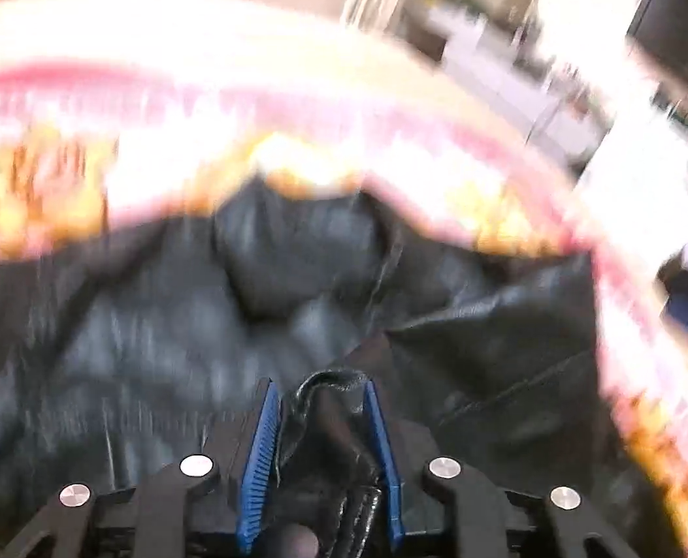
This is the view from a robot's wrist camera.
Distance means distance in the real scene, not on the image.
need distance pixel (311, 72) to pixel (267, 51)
roughly 14.6 cm
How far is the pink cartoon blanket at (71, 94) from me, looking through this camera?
It's about 39.4 cm away.
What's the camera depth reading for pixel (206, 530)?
Approximately 5.7 cm.
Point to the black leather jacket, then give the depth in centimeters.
(163, 336), 21.8 cm
